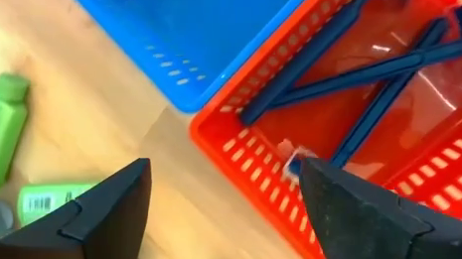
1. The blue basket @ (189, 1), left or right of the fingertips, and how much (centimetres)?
left 1.9
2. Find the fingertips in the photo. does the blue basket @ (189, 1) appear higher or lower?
higher
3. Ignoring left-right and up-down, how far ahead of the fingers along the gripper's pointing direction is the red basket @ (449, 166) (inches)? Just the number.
1.8
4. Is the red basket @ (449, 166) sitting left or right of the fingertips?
right
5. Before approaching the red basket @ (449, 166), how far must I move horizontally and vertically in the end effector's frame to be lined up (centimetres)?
right 11.4, down 2.2
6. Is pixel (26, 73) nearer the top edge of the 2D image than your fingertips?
yes
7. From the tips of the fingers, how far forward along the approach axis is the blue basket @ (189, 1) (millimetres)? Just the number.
132
